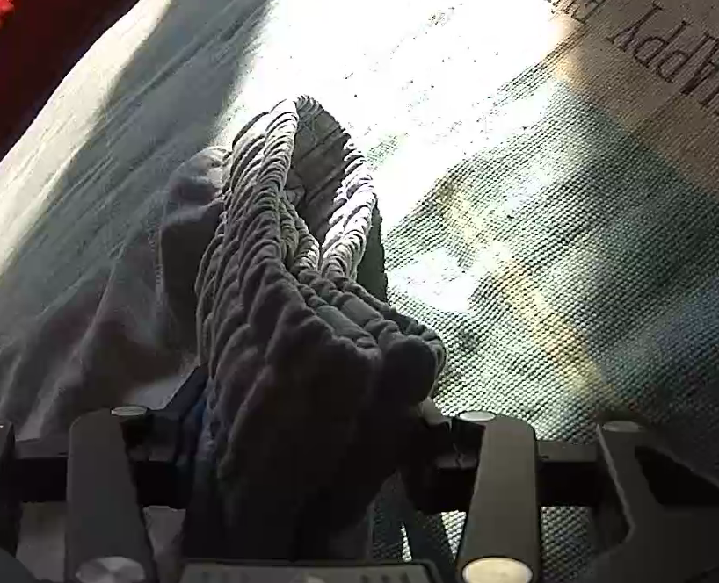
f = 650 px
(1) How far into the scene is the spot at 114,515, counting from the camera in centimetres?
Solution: Around 6.7 centimeters.
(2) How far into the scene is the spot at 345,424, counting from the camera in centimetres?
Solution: Around 10.3 centimeters.
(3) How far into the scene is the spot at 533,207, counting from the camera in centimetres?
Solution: Around 17.2 centimeters.
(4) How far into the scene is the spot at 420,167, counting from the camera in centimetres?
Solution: Around 20.6 centimeters.
